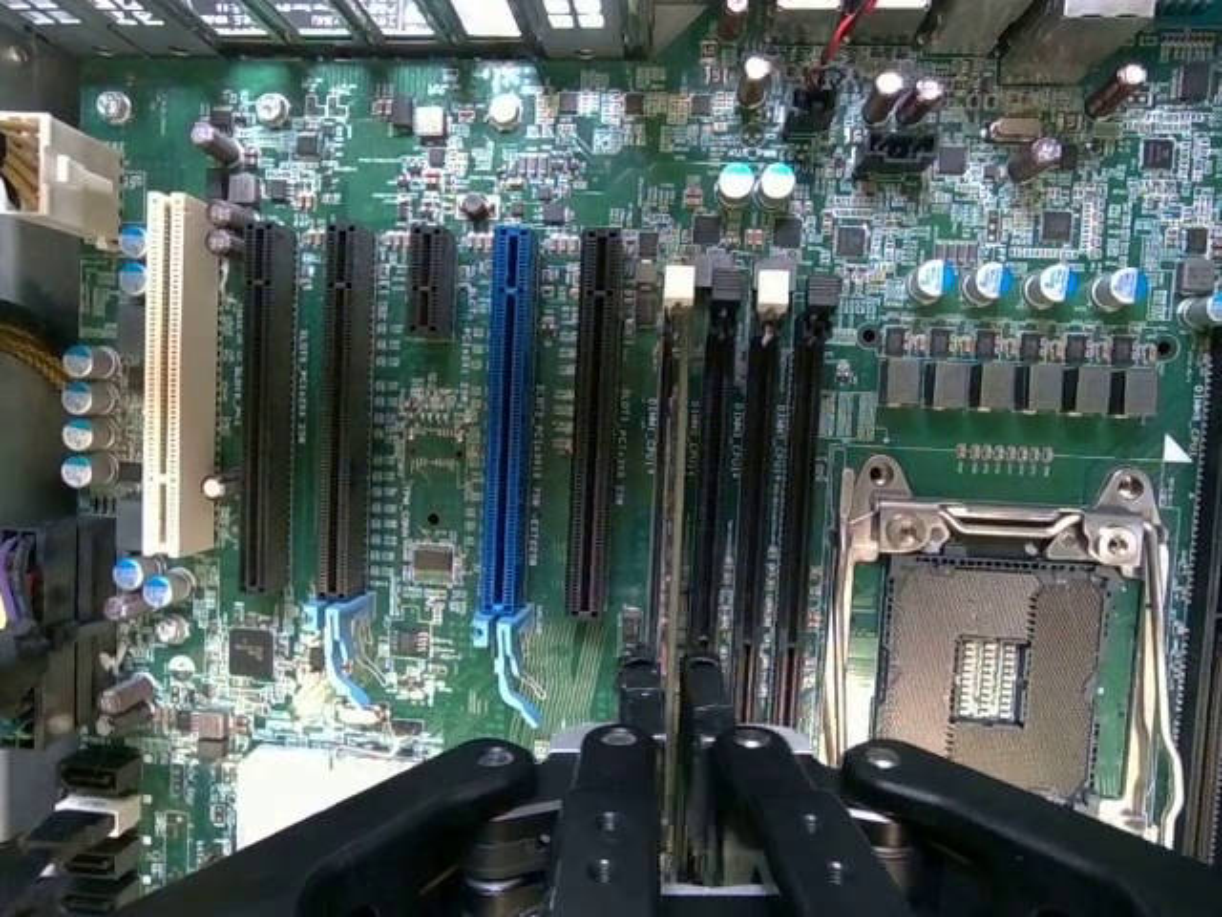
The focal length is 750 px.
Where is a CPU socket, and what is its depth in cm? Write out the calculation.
Pixel: (986, 669)
Endpoints: (828, 637), (1167, 656)
Size in the image = √((1167 − 828)² + (656 − 637)²) = 340 px
Physical size ≈ 7.7 cm
Depth = focal length × physical size ÷ size in the image = 750 × 7.7 ÷ 340 = 17.0 cm
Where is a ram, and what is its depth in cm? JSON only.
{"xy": [671, 497], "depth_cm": 17.9}
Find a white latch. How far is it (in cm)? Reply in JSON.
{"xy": [678, 289], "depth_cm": 16.2}
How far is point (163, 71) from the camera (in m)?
0.186
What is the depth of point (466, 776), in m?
0.097
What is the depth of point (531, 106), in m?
0.180
